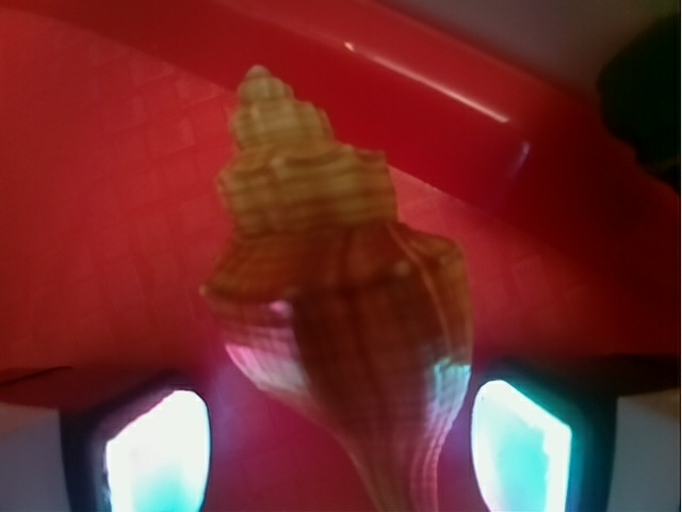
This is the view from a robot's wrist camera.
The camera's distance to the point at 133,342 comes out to 6.3 cm.
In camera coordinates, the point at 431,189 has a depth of 6.2 cm.
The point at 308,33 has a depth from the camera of 6.3 cm.
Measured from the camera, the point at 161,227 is 6.4 cm away.
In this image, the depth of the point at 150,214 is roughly 6.4 cm.
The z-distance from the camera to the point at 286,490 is 6.0 cm.
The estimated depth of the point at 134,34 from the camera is 6.6 cm.
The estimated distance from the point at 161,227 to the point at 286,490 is 5.2 cm.
